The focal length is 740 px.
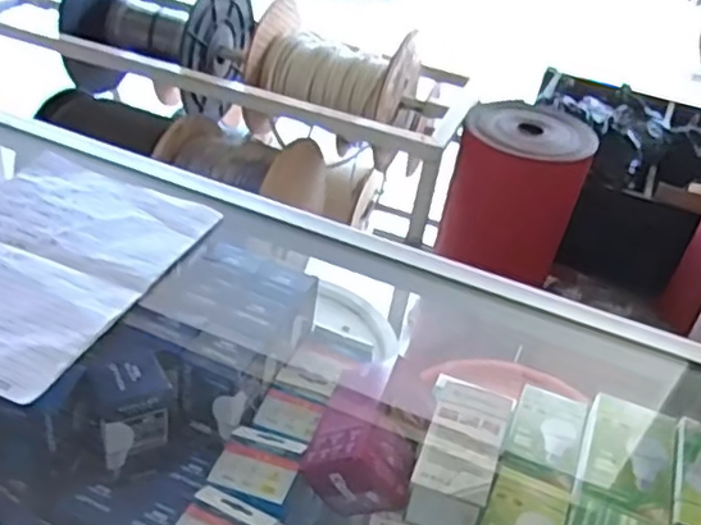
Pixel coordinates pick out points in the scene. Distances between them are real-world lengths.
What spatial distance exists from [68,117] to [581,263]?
122.2 centimetres

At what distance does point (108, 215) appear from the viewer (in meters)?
0.604

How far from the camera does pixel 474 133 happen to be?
140.4 cm

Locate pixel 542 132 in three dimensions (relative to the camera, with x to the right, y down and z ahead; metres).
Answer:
(0.357, -0.240, 1.434)

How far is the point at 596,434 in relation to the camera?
1.874 feet

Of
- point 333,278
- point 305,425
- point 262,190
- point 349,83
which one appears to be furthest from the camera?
point 333,278

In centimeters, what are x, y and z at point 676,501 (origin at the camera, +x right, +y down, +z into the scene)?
(23.1, 17.1, 53.1)

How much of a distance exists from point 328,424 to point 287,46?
1045 millimetres

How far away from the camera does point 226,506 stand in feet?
1.733

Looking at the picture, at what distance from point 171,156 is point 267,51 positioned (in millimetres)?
285

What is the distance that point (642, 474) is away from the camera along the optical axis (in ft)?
1.785

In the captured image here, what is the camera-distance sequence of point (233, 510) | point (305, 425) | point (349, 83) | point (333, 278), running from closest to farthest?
point (233, 510) < point (305, 425) < point (349, 83) < point (333, 278)

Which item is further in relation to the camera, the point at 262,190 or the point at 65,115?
the point at 65,115

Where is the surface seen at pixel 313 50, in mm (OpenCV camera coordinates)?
(-74, -406, 1469)

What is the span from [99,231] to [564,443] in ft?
1.335

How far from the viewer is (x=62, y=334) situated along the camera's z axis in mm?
479

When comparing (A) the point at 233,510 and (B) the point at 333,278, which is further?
(B) the point at 333,278

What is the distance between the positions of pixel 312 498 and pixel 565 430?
219mm

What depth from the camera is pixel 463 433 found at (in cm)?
54.7

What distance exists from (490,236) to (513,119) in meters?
0.232

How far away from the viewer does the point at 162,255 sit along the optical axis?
56.4cm

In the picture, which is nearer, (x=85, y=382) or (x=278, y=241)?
(x=85, y=382)

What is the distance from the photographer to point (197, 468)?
596 millimetres
